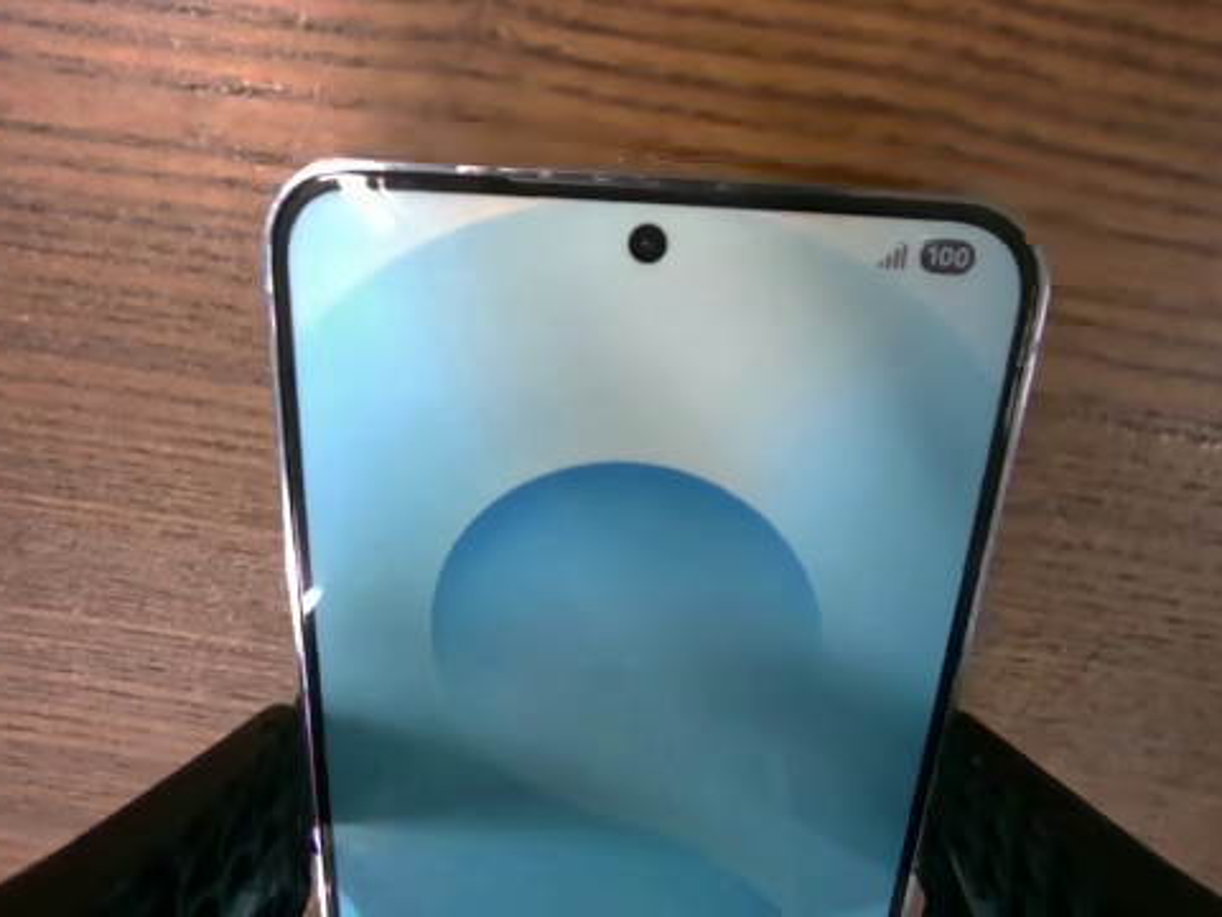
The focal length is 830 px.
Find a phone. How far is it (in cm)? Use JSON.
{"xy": [650, 385], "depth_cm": 7.4}
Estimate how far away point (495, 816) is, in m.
0.089
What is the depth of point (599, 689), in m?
0.084
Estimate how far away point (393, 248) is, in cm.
7.1
